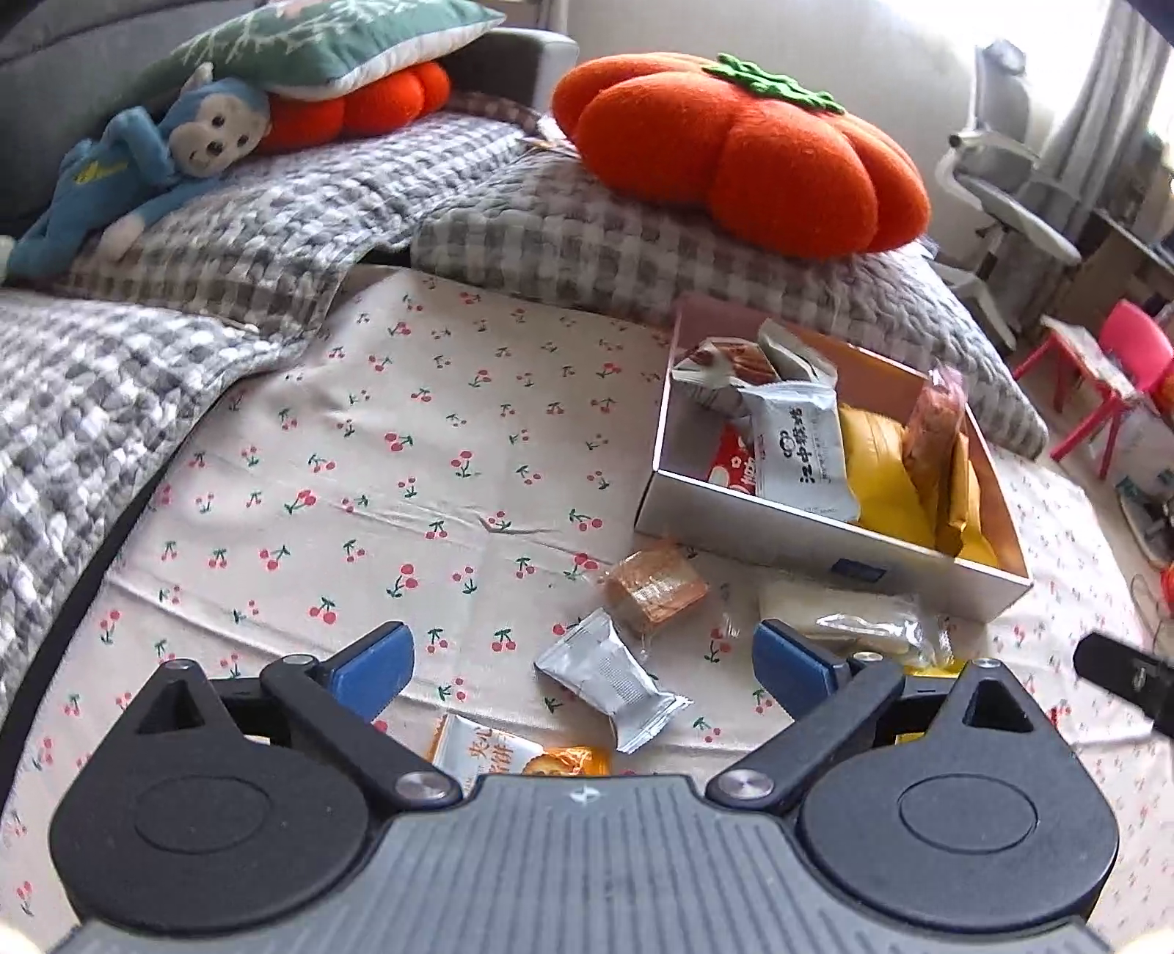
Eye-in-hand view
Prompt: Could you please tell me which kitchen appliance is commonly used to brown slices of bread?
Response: A toaster

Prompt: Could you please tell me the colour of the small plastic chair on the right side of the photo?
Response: Bright pink

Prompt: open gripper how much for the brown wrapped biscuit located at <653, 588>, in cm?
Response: 4.4cm

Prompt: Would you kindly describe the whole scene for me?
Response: A robotic gripper is facing a surface covered with a cherry-patterned cloth, where an open box of wrapped snacks sits with a few more packets lying nearby. Behind it are a grey sofa with checked quilted covers, plush cushions and a soft toy monkey. An office chair and some small children's furniture can be seen near a bright window on the right.

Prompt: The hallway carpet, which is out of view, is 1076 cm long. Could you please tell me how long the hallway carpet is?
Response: 1076 cm

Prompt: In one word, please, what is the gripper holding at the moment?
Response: Nothing

